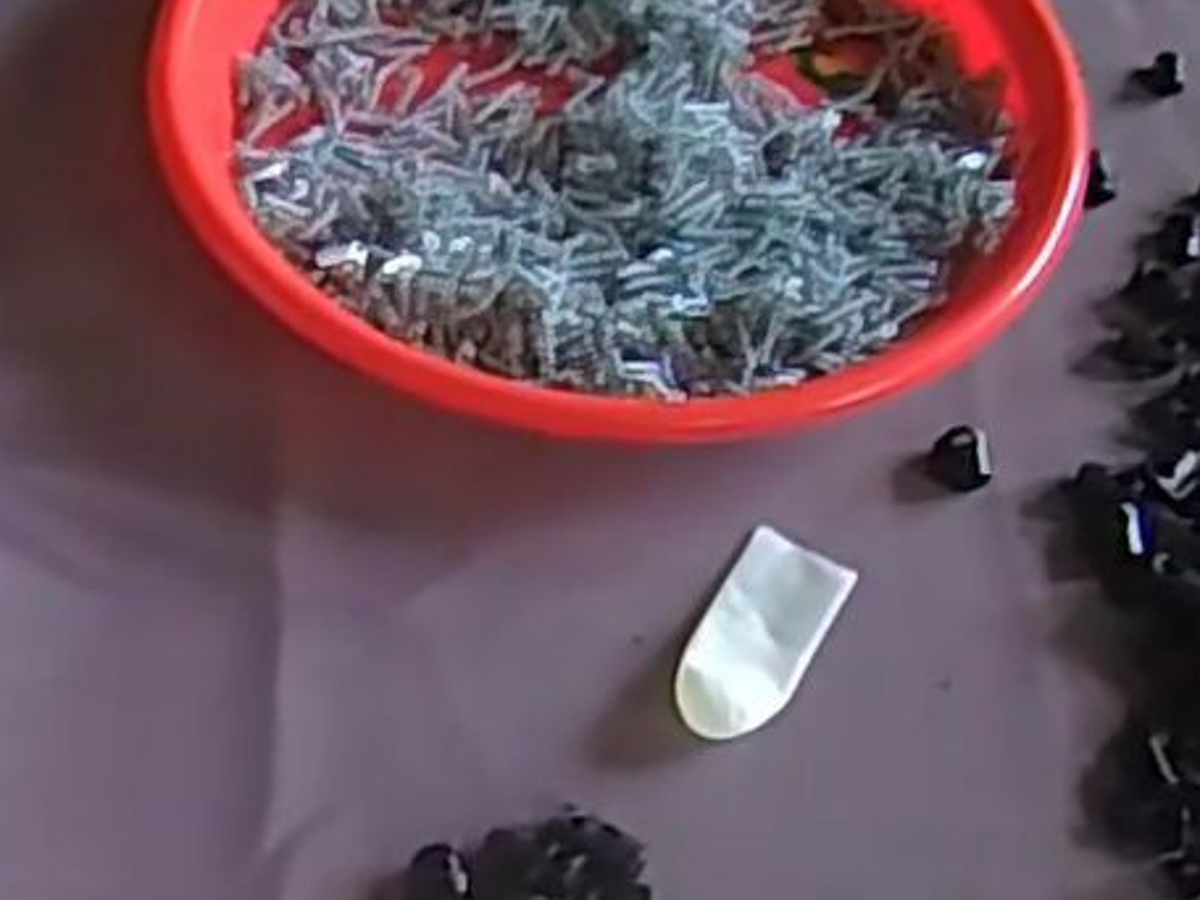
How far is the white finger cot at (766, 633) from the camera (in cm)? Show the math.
Edge pixels: (806, 548), (699, 737)
Real span: about 4.9 cm
Span in pixels = sqrt((806 - 699)^2 + (737 - 548)^2) = 217 px
Focal length: about 1730 px
Depth = focal length * real span / span in pixels = 1730 * 4.9 / 217 = 39.1 cm
